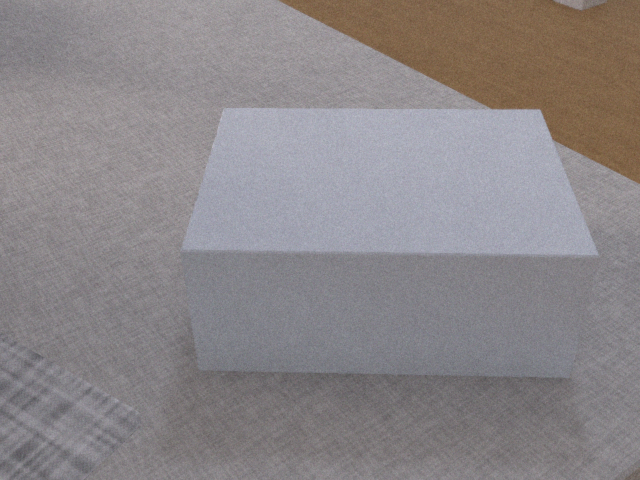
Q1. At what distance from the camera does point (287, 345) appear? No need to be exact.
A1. 37 centimeters

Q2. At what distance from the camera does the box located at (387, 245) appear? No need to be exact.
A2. 34 centimeters

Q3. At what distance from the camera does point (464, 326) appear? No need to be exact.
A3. 36 centimeters

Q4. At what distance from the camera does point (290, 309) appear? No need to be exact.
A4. 36 centimeters

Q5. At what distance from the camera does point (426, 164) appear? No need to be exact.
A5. 39 centimeters

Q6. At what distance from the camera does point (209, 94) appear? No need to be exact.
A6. 63 centimeters

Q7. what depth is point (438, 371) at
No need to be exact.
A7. 38 centimeters

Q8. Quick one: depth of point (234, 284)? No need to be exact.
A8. 35 centimeters

